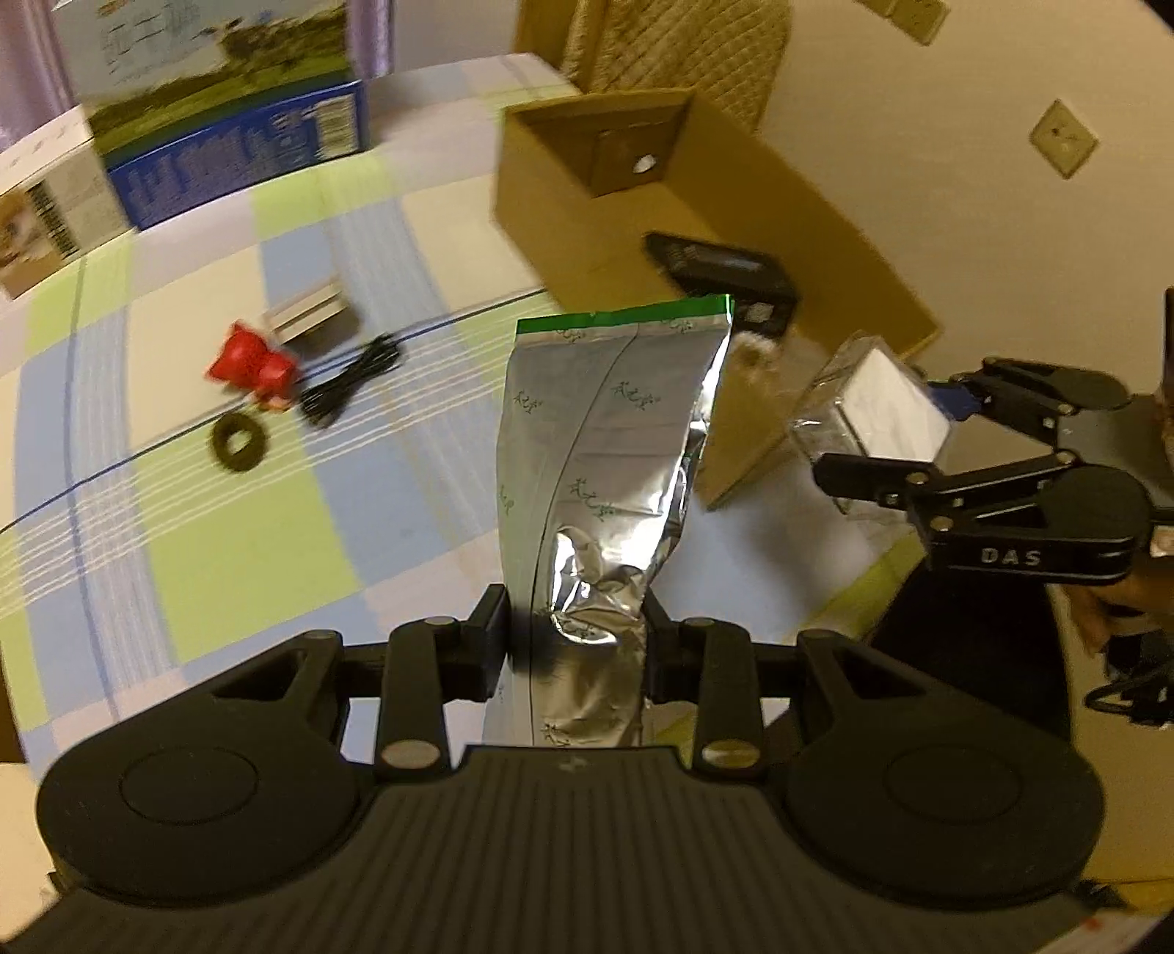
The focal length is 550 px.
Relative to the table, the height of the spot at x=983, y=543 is 0.228 m.
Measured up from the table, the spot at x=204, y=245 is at 0.000 m.
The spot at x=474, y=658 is 0.235 m above the table.
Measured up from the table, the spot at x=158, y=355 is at 0.000 m.
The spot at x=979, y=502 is 0.224 m above the table.
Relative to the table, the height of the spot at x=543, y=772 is 0.277 m.
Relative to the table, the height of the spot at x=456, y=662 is 0.237 m.
